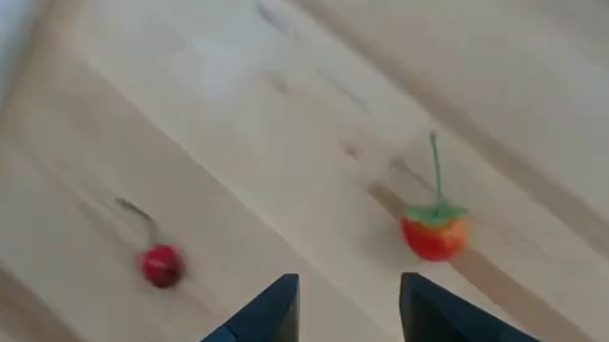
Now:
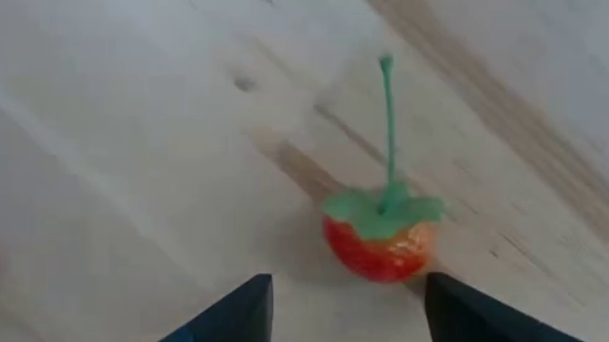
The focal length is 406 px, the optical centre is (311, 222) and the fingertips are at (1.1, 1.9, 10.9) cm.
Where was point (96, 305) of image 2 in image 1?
[255, 288]
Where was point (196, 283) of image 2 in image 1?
[317, 271]
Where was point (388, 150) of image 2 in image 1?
[437, 184]
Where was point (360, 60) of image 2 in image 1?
[418, 136]
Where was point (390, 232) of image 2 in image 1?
[441, 224]
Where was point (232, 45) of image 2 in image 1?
[339, 131]
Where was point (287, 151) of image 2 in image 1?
[379, 189]
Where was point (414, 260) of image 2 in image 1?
[456, 244]
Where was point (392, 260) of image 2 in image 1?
[442, 244]
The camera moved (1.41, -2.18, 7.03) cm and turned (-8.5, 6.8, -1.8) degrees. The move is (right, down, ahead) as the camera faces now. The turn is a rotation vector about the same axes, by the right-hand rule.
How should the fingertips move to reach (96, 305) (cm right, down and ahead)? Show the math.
Match in image 1: (255, 288)
Lens distortion: small
With the camera's turn undone = (255, 288) rotated by (8.5, -6.8, 1.8) degrees = (205, 225)
Parallax in x = 205 - 96 = 109 px
Pixels from centre = 205 - 311 = -106 px
Depth = (focal length × move right - pixels from centre × move ahead) / parallax = (406 × 1.41 - (-106) × 7.03) / 109 = (572.46 - (-745.18)) / 109 = 1317.64 / 109 = 12.1 cm
Right of the camera = (x - centre x) × depth / focal length = (96 - 311) × 12.1 / 406 = -6.4 cm
Down from the camera = (y - centre y) × depth / focal length = (305 - 222) × 12.1 / 406 = 2.5 cm
Offset = (right, down, depth) - fingertips = (-6.4, 2.5, 12.1) - (1.1, 1.9, 10.9) = (-7.5, 0.6, 1.2) cm
Between the fingers? no
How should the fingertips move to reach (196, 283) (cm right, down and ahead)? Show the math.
Match in image 1: (317, 271)
Lens distortion: small
With the camera's turn undone = (317, 271) rotated by (8.5, -6.8, 1.8) degrees = (268, 210)
Parallax in y = 210 - 283 = -73 px
Pixels from centre = 210 - 222 = -12 px
Depth = (focal length × move down - pixels from centre × move ahead) / parallax = (406 × (-2.18) - (-12) × 7.03) / (-73) = (-885.08 - (-84.36)) / (-73) = -800.72 / (-73) = 11.0 cm
Right of the camera = (x - centre x) × depth / focal length = (196 - 311) × 11.0 / 406 = -3.1 cm
Down from the camera = (y - centre y) × depth / focal length = (283 - 222) × 11.0 / 406 = 1.7 cm
Offset = (right, down, depth) - fingertips = (-3.1, 1.7, 11.0) - (1.1, 1.9, 10.9) = (-4.2, -0.2, 0.1) cm
Between the fingers? maybe
